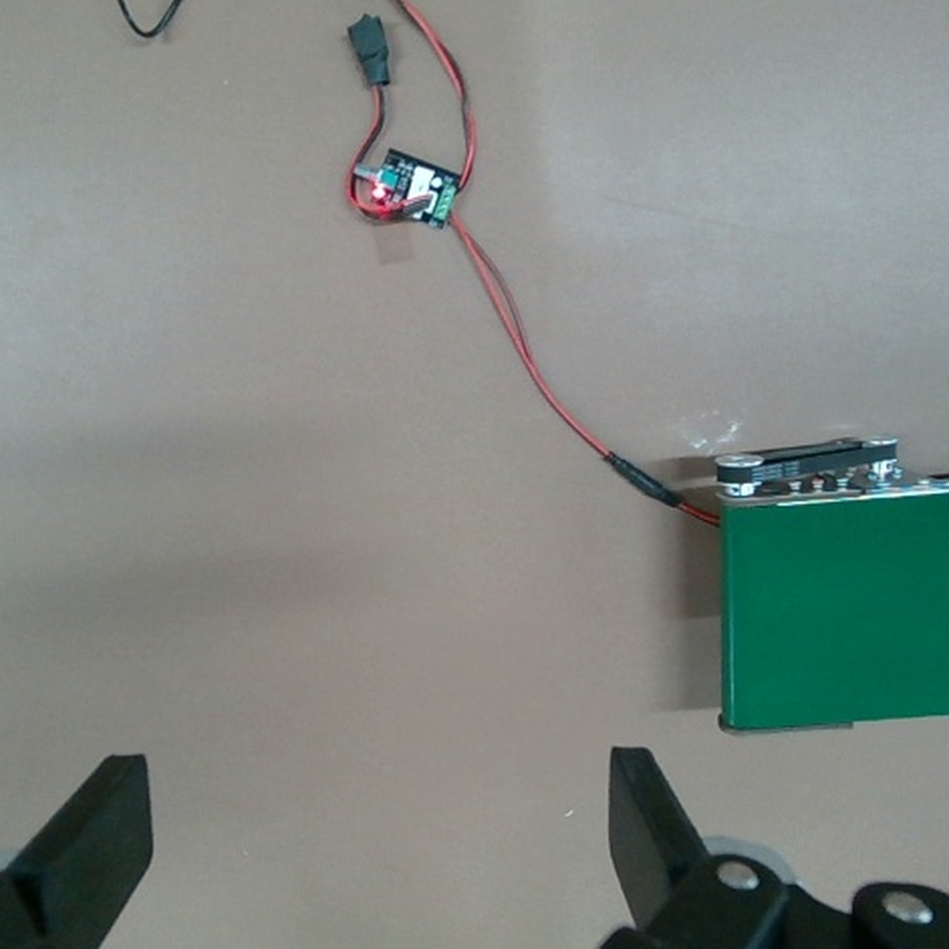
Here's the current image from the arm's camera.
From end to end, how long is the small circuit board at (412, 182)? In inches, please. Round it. Around 2 inches, longest side.
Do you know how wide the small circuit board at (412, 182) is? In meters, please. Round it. Around 0.03 meters, I'd say.
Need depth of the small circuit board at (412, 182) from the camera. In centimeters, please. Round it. 49 centimeters or so.
